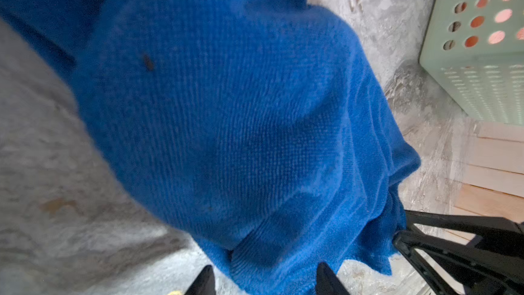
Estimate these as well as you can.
<question>Suppose someone pokes the larger pale green basket located at [499, 77] so it slides right in the picture; does it go toward the centre or away from the centre of the frame?
A. toward the centre
B. away from the centre</question>
<answer>B</answer>
<question>Where would you grab the larger pale green basket located at [499, 77], its left or right side, to pull it in toward the middle of the image?
A. right
B. left</question>
<answer>B</answer>
